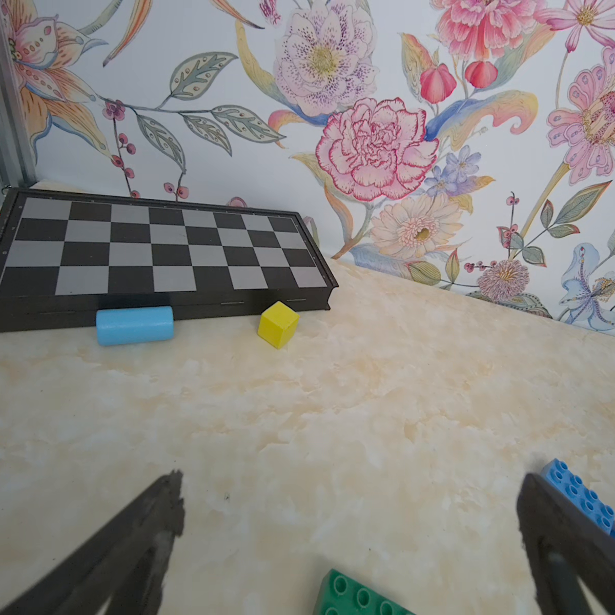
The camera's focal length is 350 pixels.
Which way would a fan aimed from the small yellow cube at (277, 325) at the pale blue cylinder at (134, 325) push the air, left or right as seen by the camera?
A. right
B. left
B
To stop the small yellow cube at (277, 325) from being pushed sideways into the pale blue cylinder at (134, 325), which side of the small yellow cube at (277, 325) should a stopper go on, left or right, as the camera sees it?
A. left
B. right
A
Which side of the image is free of the black-and-silver checkerboard at (161, 249), right or left?
A. left
B. right
B
Suppose you trimmed away the right half of the picture. Would most of the black-and-silver checkerboard at (161, 249) remain?
A. yes
B. no
A
